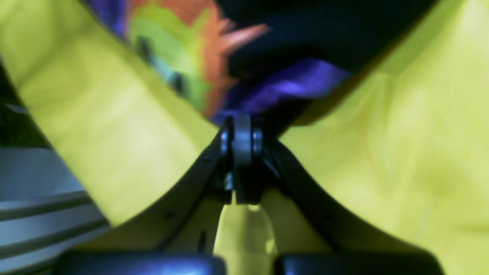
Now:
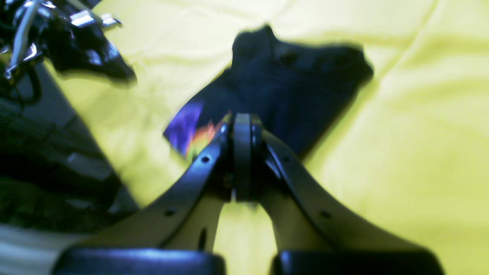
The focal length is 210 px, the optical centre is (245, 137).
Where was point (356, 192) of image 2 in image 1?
[427, 185]
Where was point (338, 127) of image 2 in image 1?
[417, 64]
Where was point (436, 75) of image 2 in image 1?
out of view
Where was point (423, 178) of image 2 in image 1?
out of view
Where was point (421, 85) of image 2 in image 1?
out of view
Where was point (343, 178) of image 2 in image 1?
[410, 160]
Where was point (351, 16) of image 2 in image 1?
out of view
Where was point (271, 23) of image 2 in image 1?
out of view
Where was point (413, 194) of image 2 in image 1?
out of view
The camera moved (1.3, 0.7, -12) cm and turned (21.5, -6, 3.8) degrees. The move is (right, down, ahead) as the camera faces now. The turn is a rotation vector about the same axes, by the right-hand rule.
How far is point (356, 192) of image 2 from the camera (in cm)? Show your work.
In image 1: (427, 185)
Lens distortion: small
Corrected for the turn = (427, 185) rotated by (-21.5, 6, -3.8) degrees = (516, 275)
Parallax in x = 516 - 356 = 160 px
Pixels from centre = 516 - 245 = 271 px
Depth = (focal length · move right - pixels from centre · move ahead) / parallax = (210 · 1.3 - 271 · (-12)) / 160 = (273 - (-3252)) / 160 = 3525 / 160 = 22.0 cm
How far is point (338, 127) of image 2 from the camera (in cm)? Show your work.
In image 1: (417, 64)
Lens distortion: small
Corrected for the turn = (417, 64) rotated by (-21.5, 6, -3.8) degrees = (440, 131)
Parallax in x = 440 - 338 = 102 px
Pixels from centre = 440 - 245 = 195 px
Depth = (focal length · move right - pixels from centre · move ahead) / parallax = (210 · 1.3 - 195 · (-12)) / 102 = (273 - (-2340)) / 102 = 2613 / 102 = 25.6 cm
